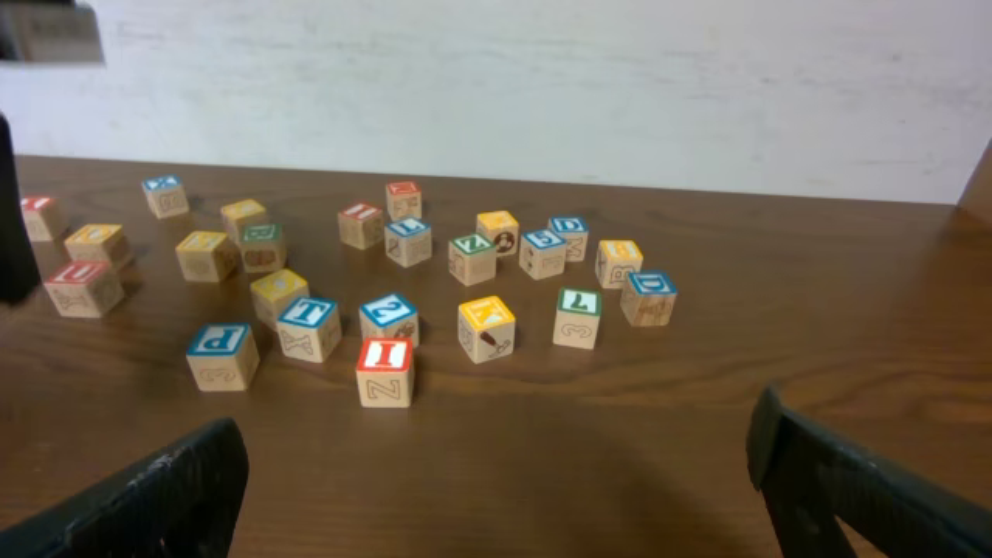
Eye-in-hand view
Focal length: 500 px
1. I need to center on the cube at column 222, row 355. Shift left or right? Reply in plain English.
With the gripper as reference, the cube at column 222, row 355 sits to the left.
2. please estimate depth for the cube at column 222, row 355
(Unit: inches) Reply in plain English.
The cube at column 222, row 355 appears at a camera distance of 11.6 inches.
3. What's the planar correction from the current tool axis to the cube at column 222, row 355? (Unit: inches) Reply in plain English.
The alignment correction needed for the cube at column 222, row 355 in the gripper's frame is 6.2 inches left and 3.7 inches down.
